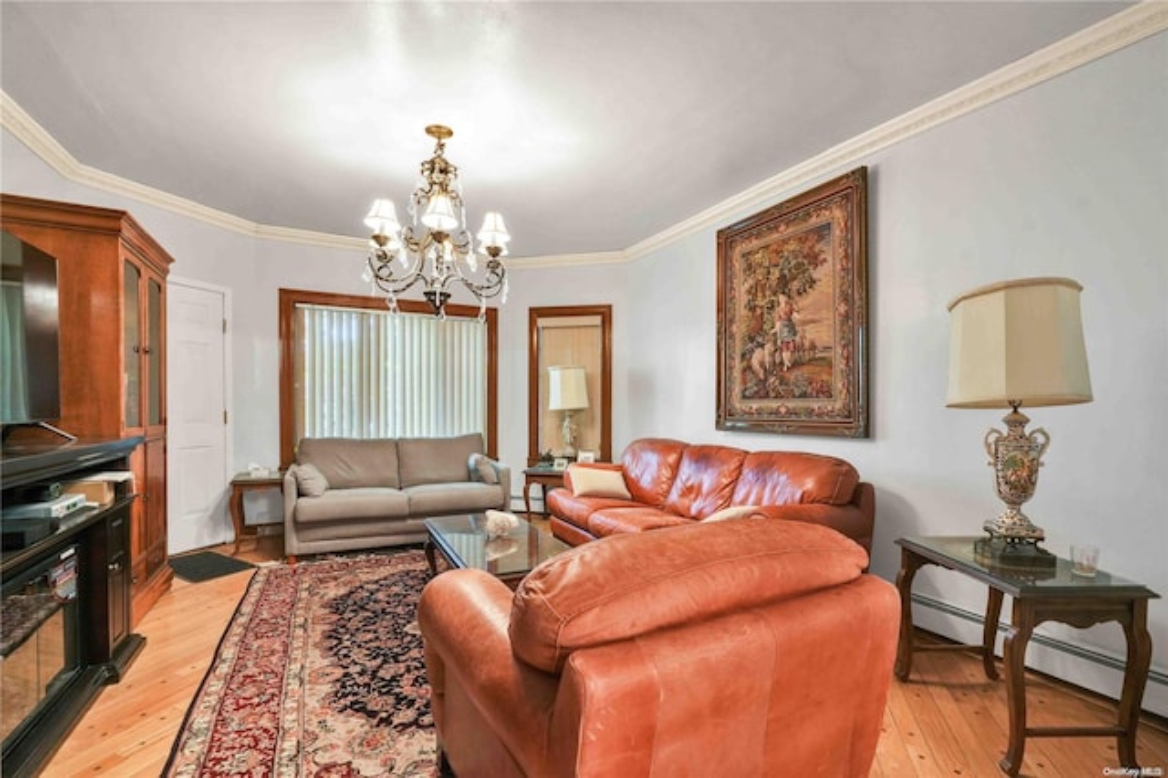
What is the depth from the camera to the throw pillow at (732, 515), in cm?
194.6
